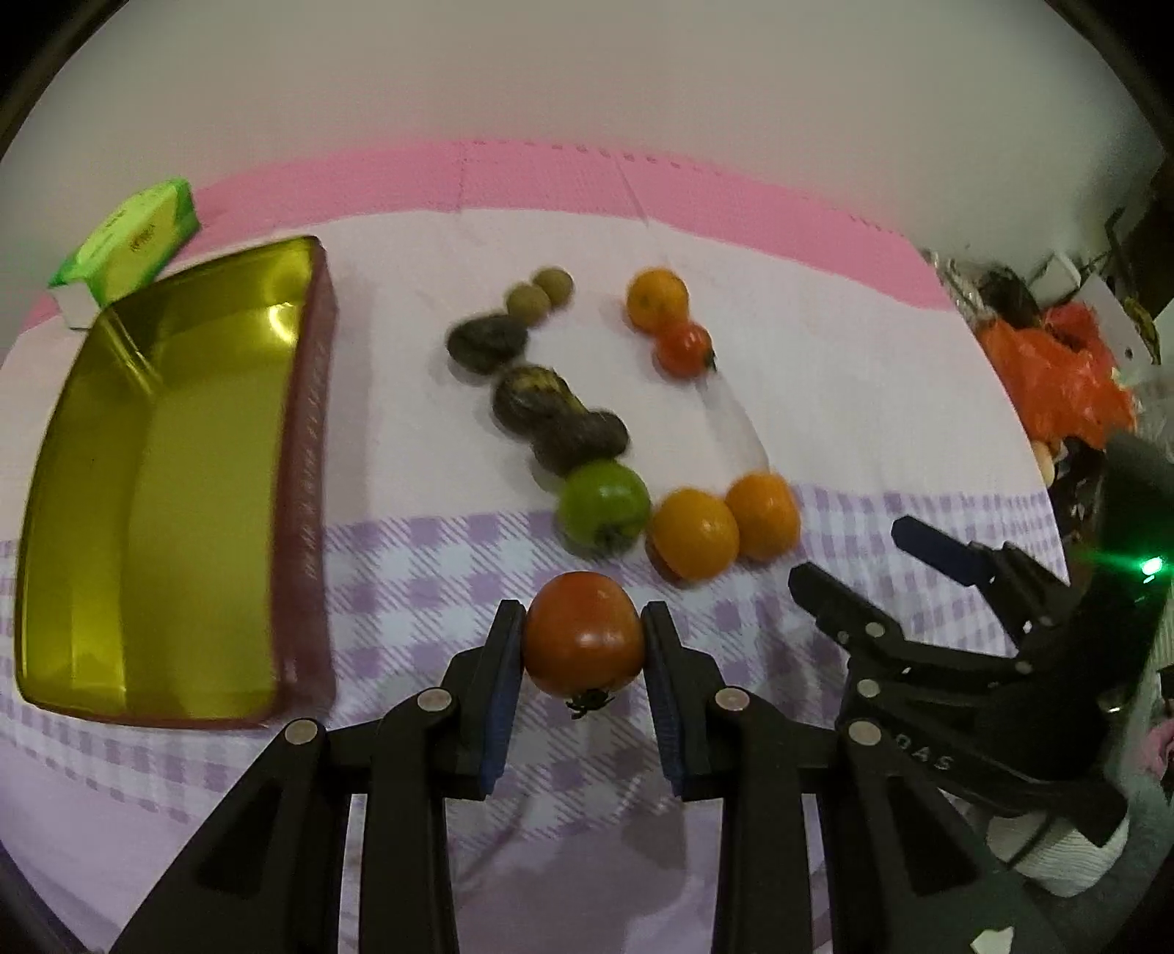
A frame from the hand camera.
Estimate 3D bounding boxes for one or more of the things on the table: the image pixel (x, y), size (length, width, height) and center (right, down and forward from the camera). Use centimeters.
1. green tomato: [604, 505]; [3.3, 3.1, 3.1]; [0.5, 1.6, 18.2] cm
2. orange fruit: [693, 530]; [3.6, 3.0, 2.9]; [4.2, 2.7, 18.6] cm
3. dark avocado: [563, 444]; [3.6, 1.9, 3.4]; [-0.4, -1.0, 19.1] cm
4. dark avocado: [480, 345]; [3.8, 1.9, 2.9]; [-4.8, -6.1, 21.1] cm

